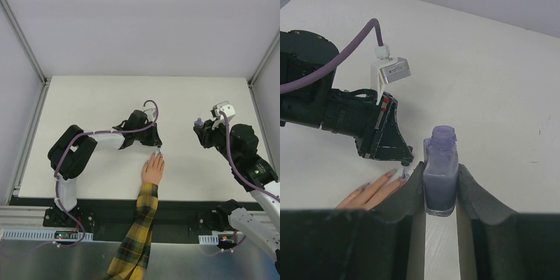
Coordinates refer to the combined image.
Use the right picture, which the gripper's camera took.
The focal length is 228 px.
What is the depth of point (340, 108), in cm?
31.0
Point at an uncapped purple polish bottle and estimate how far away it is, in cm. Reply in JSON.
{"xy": [441, 178], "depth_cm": 11.8}
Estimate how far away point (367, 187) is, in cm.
41.8
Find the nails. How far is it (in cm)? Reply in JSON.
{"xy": [394, 171], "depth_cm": 43.1}
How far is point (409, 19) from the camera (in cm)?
63.5
